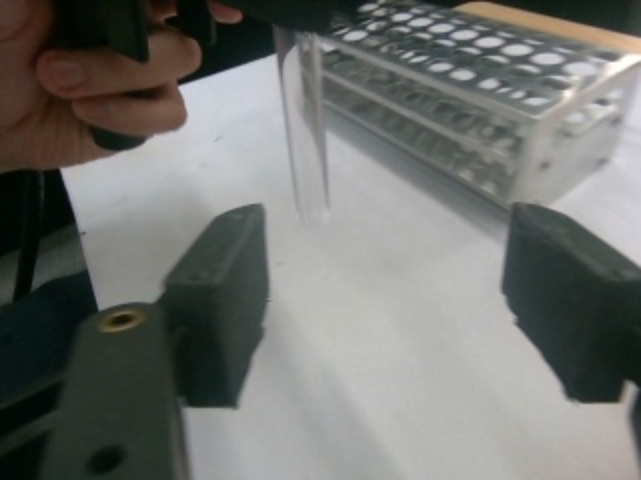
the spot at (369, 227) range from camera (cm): 28
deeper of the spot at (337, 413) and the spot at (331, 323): spot at (331, 323)
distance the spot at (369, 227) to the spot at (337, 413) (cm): 13
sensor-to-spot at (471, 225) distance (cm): 27
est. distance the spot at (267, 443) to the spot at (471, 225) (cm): 17
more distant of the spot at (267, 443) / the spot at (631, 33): spot at (631, 33)
